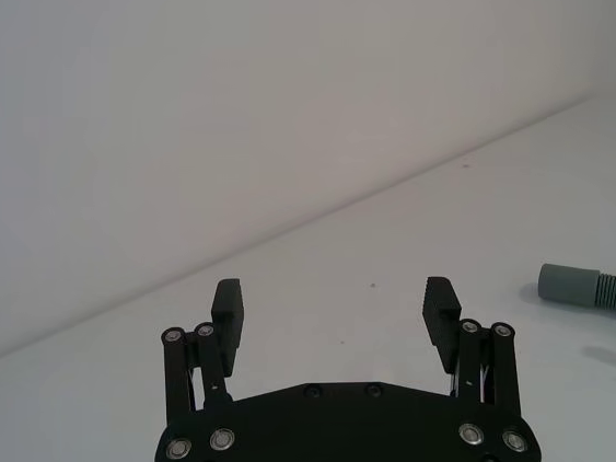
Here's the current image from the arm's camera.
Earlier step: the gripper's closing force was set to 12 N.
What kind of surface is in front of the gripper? It is a plain, pale, flat surface with a few small dark specks, next to a pale wall.
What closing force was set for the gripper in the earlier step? The gripper's closing force was set to 12 N.
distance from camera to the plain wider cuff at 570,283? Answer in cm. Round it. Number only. 34
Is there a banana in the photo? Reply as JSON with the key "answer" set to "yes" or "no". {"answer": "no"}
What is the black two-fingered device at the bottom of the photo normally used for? It is normally used for gripping and picking up objects.
